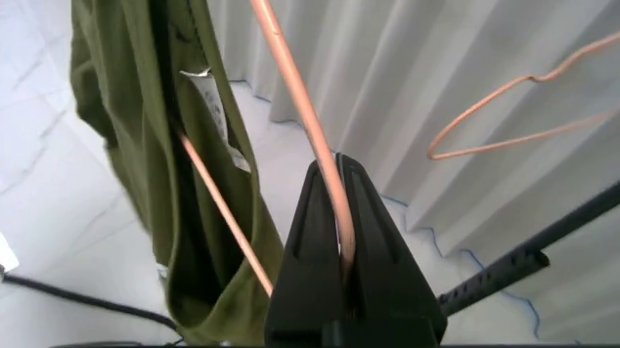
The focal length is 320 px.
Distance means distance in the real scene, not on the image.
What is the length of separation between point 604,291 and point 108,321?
4.969 ft

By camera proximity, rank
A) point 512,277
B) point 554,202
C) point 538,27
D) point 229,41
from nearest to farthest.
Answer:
point 512,277 < point 538,27 < point 554,202 < point 229,41

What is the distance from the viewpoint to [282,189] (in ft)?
4.42

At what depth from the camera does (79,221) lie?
1.08m

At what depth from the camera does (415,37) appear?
99.9cm

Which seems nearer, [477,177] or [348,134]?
[477,177]

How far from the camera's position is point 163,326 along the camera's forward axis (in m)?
0.94

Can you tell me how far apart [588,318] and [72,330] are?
1576mm

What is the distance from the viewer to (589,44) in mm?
735

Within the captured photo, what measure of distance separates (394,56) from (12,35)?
1.92 meters

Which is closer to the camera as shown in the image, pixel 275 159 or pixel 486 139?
pixel 486 139

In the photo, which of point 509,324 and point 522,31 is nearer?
point 522,31

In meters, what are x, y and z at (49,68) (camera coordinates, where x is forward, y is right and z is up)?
(1.513, -1.272, 0.513)

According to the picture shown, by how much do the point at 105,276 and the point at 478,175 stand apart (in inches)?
49.55

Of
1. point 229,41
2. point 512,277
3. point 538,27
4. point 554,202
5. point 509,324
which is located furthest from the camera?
point 229,41

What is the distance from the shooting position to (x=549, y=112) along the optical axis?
0.86m

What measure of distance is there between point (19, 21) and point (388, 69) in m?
1.99

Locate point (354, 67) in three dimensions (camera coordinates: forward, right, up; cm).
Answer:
(120.6, 16.9, 40.4)

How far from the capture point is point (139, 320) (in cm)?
93.1

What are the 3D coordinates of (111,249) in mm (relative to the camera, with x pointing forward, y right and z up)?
(1044, -662, -253)

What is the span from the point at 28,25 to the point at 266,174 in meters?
1.59

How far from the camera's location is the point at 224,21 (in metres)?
1.49

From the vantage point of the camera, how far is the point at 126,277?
39.41 inches
